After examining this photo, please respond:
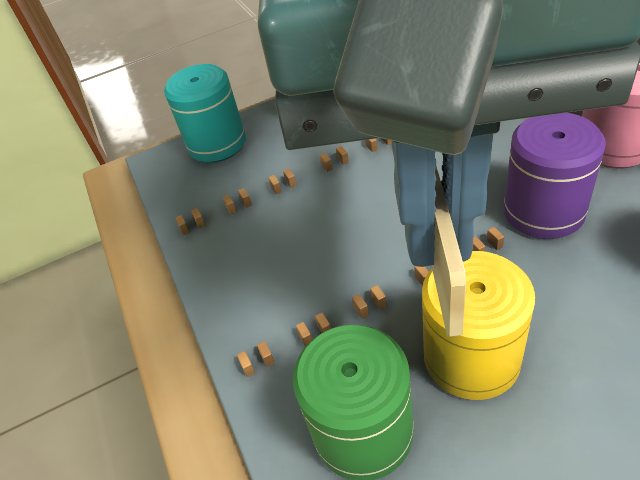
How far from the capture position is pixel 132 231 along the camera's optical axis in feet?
1.580

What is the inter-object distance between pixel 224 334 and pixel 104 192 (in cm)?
22.8

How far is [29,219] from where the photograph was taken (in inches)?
60.55

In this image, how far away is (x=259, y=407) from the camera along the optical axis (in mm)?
340

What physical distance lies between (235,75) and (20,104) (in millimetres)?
1032

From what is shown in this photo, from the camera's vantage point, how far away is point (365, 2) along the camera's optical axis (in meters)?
0.093

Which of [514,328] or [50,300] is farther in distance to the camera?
[50,300]

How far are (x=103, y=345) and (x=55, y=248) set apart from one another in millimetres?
398

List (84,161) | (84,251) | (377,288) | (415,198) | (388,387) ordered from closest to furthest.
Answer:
(415,198), (388,387), (377,288), (84,161), (84,251)

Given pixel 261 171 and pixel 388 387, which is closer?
pixel 388 387

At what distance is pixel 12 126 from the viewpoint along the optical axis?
4.478 feet

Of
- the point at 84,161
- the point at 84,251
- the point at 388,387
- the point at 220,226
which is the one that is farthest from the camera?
the point at 84,251

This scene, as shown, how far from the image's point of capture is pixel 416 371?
341 mm

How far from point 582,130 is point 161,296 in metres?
0.320

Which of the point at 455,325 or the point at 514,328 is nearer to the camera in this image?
the point at 455,325

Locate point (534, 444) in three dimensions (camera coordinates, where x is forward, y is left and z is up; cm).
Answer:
(30.1, -11.6, -11.1)

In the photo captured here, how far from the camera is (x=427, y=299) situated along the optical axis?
290mm

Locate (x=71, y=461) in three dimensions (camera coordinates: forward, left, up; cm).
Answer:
(121.0, 54.2, -48.3)

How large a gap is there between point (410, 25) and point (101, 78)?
2584 millimetres

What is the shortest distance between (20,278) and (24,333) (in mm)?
219

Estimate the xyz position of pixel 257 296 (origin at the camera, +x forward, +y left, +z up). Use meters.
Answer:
(0.400, 0.045, -0.041)

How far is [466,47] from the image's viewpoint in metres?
0.089

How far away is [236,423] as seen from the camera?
335 millimetres
